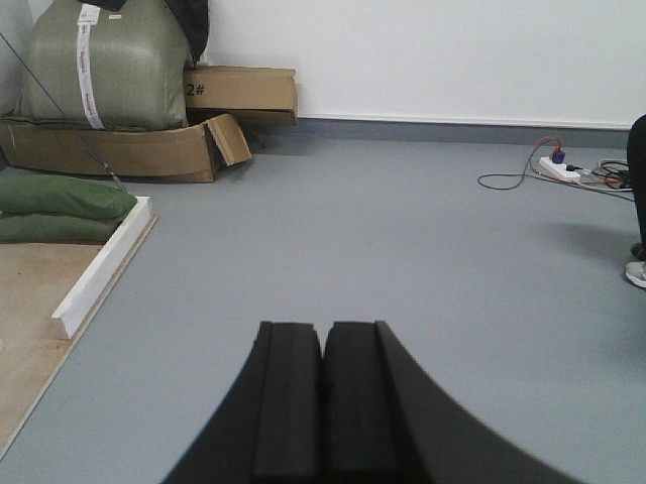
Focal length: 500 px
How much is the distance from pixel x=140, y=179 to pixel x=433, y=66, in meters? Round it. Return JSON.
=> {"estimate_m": 1.5}
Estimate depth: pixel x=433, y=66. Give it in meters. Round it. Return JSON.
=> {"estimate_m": 2.4}
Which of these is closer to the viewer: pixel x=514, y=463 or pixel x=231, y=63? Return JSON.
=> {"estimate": "pixel x=514, y=463"}
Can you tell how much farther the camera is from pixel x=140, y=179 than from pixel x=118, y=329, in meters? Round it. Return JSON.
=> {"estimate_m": 0.8}
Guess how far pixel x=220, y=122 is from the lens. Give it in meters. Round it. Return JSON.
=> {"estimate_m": 2.1}
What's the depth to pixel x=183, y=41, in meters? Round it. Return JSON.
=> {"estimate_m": 2.1}
